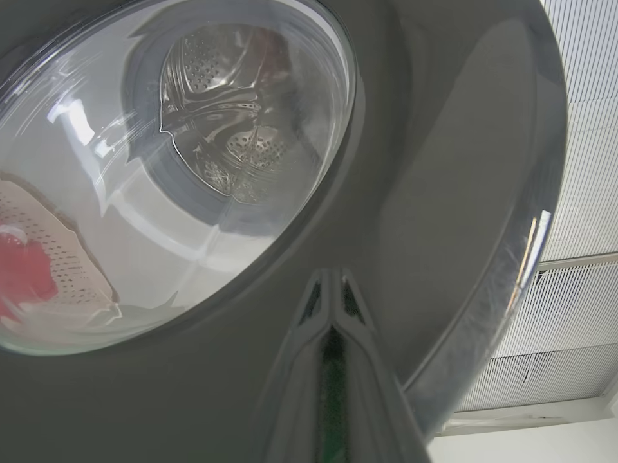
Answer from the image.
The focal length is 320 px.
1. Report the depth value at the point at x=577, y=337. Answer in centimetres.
191.9 centimetres.
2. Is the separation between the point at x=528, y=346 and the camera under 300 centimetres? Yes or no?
Yes.
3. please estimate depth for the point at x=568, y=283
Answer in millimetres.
1676 millimetres.
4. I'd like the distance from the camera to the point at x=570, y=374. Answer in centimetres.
212.9 centimetres.
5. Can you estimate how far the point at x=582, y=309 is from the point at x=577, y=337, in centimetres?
28.0 centimetres.
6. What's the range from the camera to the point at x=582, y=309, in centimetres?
177.6 centimetres.
